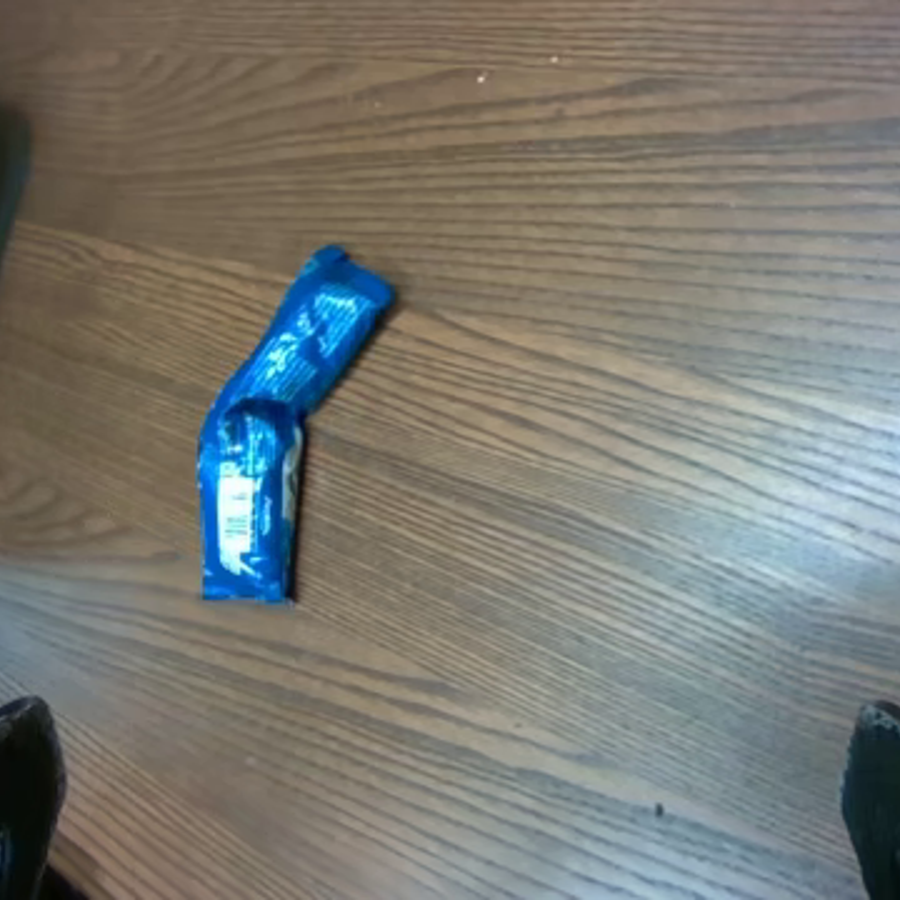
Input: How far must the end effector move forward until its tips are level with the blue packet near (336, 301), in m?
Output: 0.311 m
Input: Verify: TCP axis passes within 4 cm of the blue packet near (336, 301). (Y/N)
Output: N
